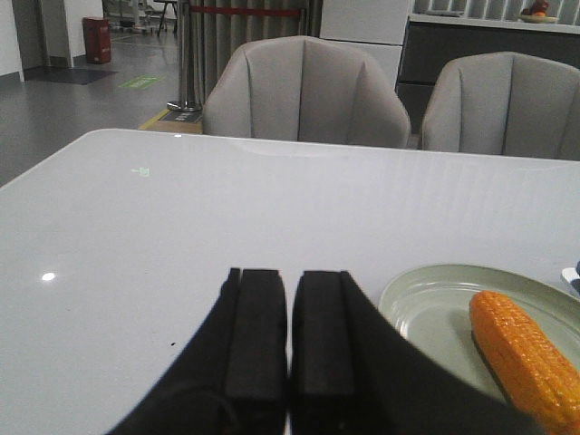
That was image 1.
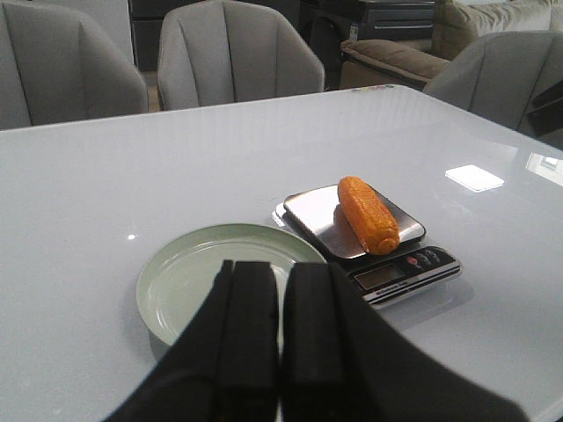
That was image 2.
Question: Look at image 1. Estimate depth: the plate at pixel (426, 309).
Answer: 0.40 m

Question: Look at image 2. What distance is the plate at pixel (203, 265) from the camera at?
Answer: 0.49 m

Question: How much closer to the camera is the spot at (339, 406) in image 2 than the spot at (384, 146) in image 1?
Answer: 0.98 m

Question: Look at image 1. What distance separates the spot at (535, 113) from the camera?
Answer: 1.12 m

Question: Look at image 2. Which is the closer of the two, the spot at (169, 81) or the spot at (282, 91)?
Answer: the spot at (169, 81)

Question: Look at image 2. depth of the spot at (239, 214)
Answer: 0.60 m

